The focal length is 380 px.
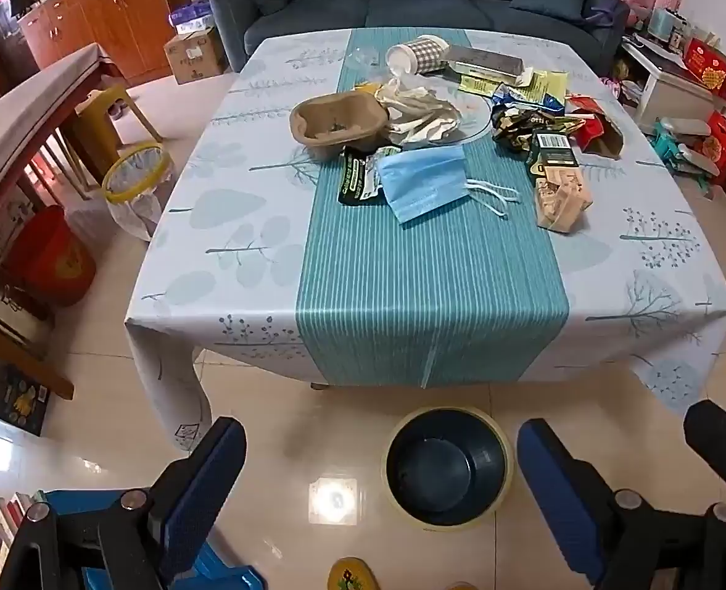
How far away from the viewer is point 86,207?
1559 mm

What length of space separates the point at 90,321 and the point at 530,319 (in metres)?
1.511

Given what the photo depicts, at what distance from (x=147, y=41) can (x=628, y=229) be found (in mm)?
3531

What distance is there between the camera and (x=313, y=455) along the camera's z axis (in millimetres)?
911

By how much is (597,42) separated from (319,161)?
199.4cm

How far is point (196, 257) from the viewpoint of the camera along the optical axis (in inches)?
13.37

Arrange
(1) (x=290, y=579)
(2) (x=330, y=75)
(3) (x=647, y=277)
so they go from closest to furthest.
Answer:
(3) (x=647, y=277) → (2) (x=330, y=75) → (1) (x=290, y=579)

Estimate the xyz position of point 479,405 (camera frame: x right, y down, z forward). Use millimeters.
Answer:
(308, 292, 943)

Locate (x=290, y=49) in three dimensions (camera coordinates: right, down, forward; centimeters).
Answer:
(-14.3, -46.7, 60.2)

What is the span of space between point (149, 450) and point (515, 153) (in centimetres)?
116.9

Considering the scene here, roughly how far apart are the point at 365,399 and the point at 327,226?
725 mm

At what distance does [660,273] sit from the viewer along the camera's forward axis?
296 mm

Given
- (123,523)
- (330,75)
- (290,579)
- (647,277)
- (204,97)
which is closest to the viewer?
(123,523)

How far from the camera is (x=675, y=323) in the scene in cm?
28.1

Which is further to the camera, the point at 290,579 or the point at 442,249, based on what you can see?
the point at 290,579

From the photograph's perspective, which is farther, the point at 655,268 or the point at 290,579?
the point at 290,579

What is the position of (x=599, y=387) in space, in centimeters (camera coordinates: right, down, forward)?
(68.7, 26.3, 92.4)

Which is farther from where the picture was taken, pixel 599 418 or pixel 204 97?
pixel 204 97

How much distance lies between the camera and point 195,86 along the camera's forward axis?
206.7 centimetres

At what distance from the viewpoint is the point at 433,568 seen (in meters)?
0.731

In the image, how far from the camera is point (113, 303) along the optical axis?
4.036 ft

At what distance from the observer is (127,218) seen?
49.13 inches

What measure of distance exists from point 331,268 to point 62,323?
1520 millimetres
